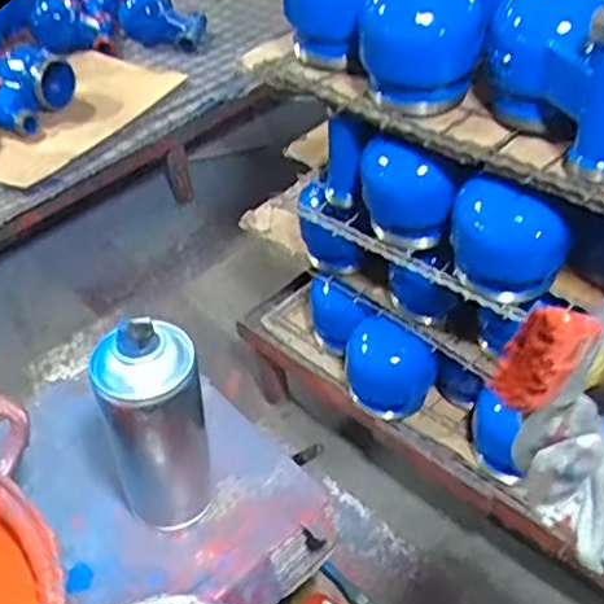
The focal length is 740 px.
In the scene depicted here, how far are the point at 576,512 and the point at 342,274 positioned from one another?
537mm

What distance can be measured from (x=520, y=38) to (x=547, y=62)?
30 mm

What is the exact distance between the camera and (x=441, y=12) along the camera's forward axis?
56.2cm

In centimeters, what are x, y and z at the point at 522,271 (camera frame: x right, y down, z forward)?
(17.8, -2.5, 58.9)

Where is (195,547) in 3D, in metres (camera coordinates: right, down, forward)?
(-0.079, 0.181, 0.546)

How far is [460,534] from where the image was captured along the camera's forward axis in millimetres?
831

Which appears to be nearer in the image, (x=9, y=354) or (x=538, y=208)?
(x=538, y=208)

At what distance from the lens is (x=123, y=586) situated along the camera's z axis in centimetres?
51.4

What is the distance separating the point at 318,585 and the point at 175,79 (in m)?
0.915

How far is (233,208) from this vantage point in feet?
4.379

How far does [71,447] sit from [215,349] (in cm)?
42.5

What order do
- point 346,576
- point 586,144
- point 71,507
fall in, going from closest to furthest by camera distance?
point 586,144
point 71,507
point 346,576

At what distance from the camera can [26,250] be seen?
121.1cm

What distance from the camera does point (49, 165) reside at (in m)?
1.097

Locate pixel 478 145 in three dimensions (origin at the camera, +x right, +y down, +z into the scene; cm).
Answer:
(13.5, -11.9, 55.9)

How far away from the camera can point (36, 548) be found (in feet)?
1.521

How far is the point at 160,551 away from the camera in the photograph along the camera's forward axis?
1.793 feet

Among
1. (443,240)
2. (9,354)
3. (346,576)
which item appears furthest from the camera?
(9,354)

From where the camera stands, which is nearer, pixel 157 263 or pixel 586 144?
pixel 586 144

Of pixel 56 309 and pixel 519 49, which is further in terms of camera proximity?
pixel 56 309

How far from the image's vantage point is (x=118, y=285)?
1151 mm

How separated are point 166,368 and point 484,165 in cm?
28.3

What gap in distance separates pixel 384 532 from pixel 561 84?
1.728 ft
